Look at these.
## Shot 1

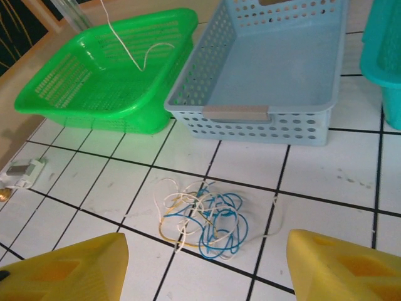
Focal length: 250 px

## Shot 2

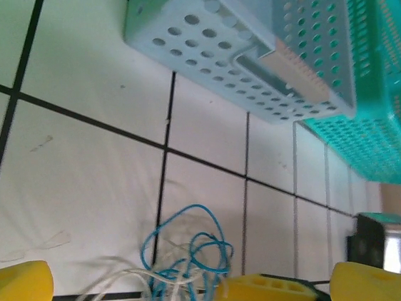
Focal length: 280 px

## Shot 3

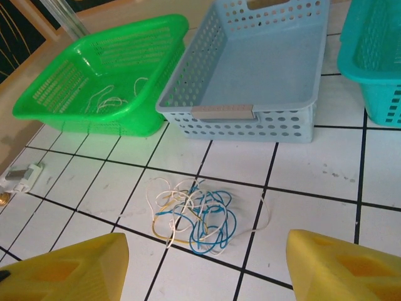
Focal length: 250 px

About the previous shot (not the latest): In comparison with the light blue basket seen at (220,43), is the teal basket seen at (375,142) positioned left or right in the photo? Right.
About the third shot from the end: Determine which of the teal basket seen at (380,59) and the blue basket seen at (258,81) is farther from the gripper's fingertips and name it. The blue basket.
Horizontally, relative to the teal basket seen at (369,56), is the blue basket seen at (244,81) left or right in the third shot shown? Left.
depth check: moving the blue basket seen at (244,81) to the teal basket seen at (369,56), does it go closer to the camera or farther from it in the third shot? Closer.
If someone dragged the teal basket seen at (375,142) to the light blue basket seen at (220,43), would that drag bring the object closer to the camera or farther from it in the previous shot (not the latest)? Closer.
